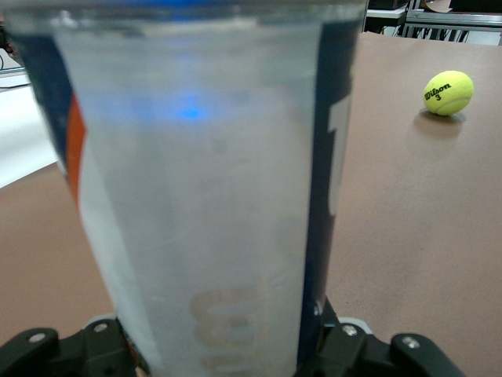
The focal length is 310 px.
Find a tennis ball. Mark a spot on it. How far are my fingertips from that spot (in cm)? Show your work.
Where the fingertips would meet: at (234, 306), depth ≈ 16.4 cm
Tennis ball: at (449, 92), depth ≈ 46.4 cm
Forward = object depth - fingertip depth = 46.4 - 16.4 = 30.0 cm
Right of the fingertips ≈ 31.2 cm
Down from the fingertips ≈ -21.6 cm
Distance = √(forward² + right² + down²) = √(30.0² + 31.2² + (-21.6)²) = 48.4 cm
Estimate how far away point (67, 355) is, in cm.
10.2
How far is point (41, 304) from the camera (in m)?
0.246
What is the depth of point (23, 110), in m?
0.617
